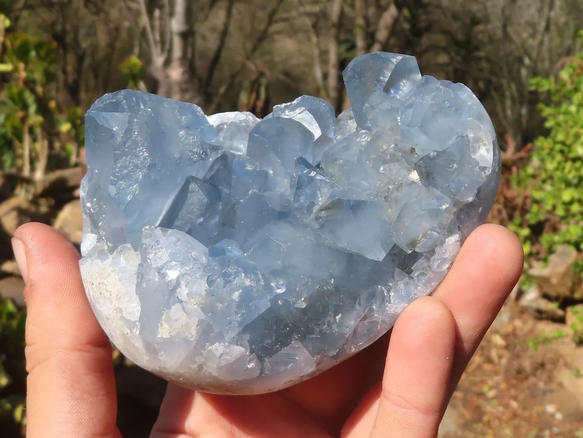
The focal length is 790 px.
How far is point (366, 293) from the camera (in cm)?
18.9
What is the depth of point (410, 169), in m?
0.194
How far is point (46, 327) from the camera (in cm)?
19.5
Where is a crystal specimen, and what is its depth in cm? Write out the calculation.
Position in the image: (279, 222)
Opposite edges: (86, 283), (497, 152)
Span in pixels = √((497 - 86)² + (283 - 152)²) = 431 px
Real span ≈ 10.3 cm
Depth = focal length · real span / span in pixels = 790 · 10.3 / 431 = 18.9 cm
